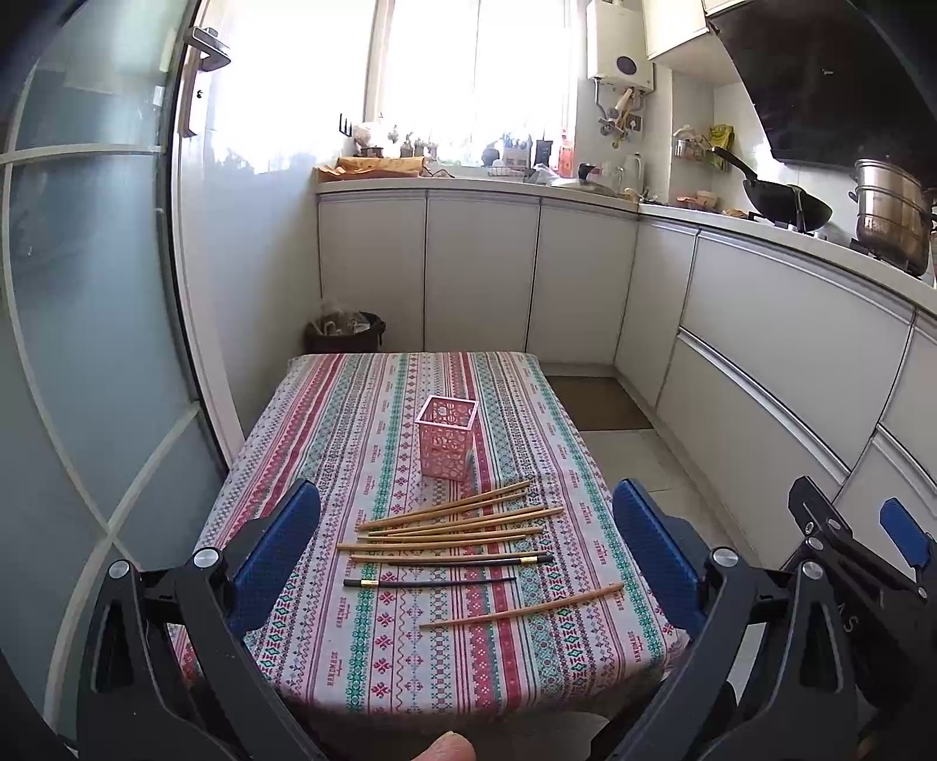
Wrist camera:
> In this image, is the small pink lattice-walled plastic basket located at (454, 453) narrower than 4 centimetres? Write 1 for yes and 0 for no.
0
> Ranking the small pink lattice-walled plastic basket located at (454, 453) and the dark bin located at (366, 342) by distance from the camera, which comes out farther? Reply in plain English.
The dark bin, it's more distant.
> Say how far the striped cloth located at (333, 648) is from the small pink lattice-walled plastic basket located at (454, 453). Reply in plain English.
About 31.3 centimetres.
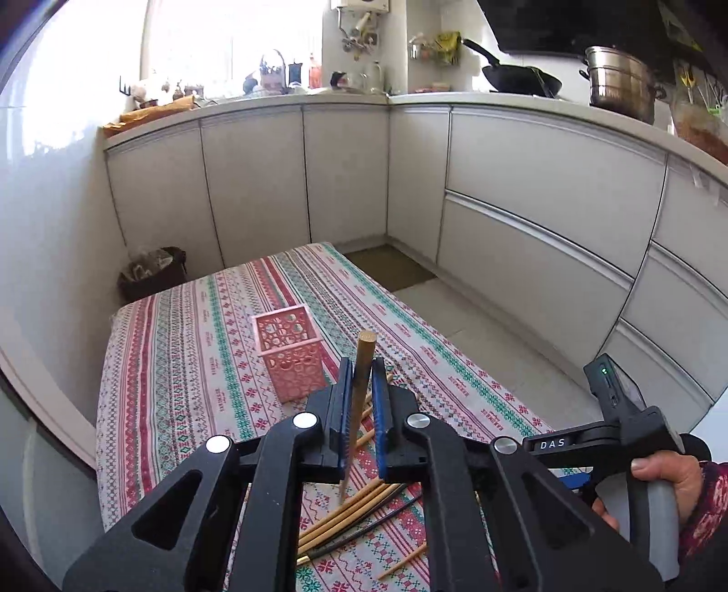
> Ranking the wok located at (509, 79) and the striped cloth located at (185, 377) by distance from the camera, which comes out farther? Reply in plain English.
The wok, it's more distant.
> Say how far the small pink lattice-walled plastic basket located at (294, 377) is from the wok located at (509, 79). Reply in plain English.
About 112.5 centimetres.
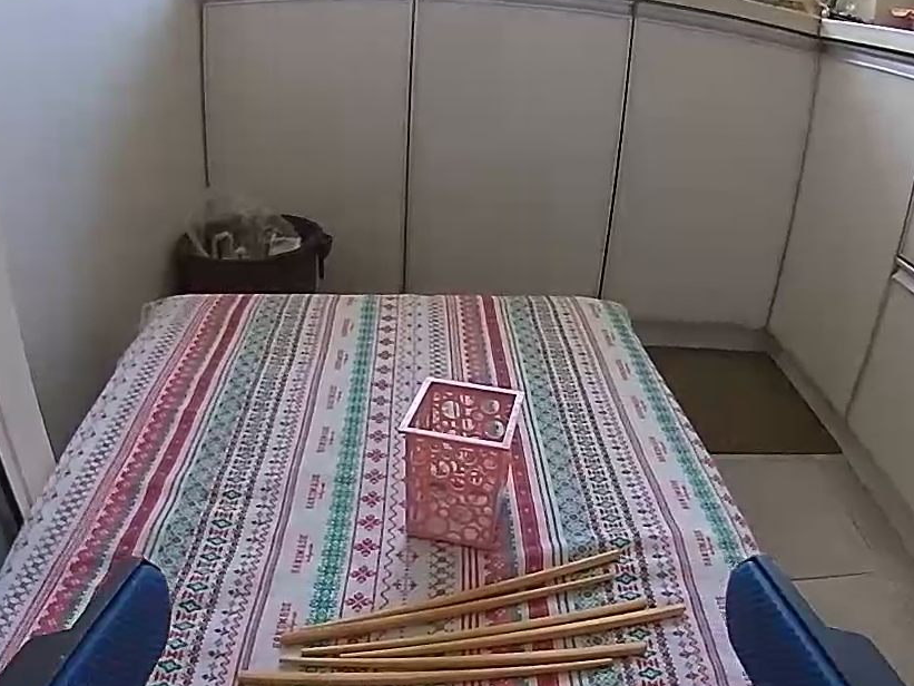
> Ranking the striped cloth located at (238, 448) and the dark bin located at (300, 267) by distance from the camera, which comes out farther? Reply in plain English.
The dark bin, it's more distant.
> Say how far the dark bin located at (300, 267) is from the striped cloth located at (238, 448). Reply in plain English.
About 58.5 centimetres.
